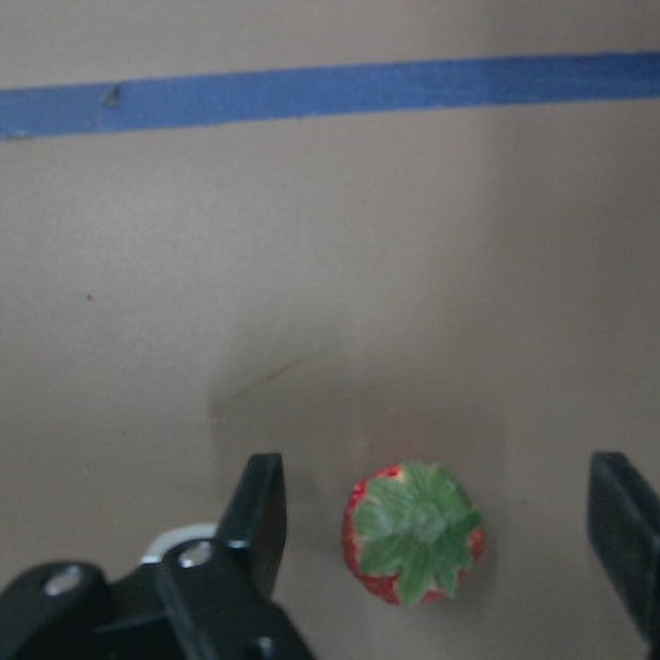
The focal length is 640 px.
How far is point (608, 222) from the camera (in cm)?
15.0
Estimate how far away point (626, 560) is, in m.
0.130
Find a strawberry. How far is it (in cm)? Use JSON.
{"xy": [414, 536], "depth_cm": 14.8}
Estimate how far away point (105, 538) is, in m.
0.157
